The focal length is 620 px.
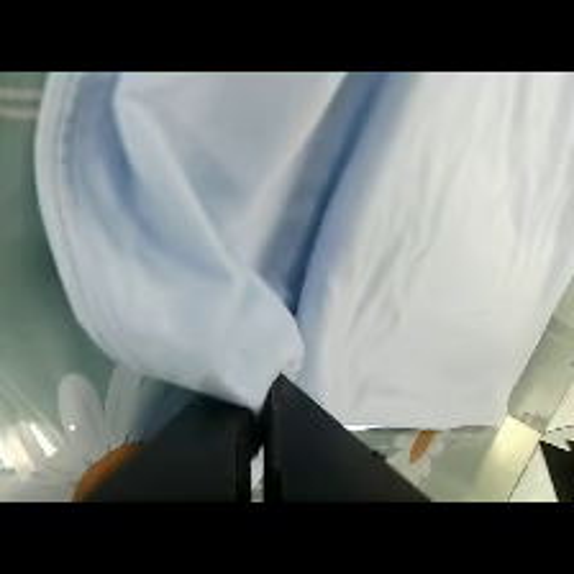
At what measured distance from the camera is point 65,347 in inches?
7.25

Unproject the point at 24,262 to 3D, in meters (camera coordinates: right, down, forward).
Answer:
(-0.064, -0.009, 0.163)

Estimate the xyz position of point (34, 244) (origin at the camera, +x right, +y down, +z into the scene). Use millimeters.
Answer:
(-62, -14, 163)

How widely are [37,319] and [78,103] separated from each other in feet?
0.200

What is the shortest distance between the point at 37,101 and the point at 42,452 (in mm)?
109

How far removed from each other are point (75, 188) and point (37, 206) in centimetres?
1.1

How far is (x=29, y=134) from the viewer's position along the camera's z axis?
149 millimetres

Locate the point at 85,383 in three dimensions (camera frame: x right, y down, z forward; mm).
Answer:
(-58, 27, 196)

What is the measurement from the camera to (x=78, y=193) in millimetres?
163

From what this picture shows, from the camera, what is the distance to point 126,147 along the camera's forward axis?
0.545 feet

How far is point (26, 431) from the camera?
188 mm

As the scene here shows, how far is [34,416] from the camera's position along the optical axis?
0.188 metres

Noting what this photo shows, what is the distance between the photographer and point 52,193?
0.159 meters

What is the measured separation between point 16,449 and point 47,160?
0.090 meters

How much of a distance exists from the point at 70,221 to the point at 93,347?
0.147 ft

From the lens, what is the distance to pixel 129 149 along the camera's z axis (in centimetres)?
16.7

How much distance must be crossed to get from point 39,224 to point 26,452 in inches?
2.94

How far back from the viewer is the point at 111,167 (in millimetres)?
166
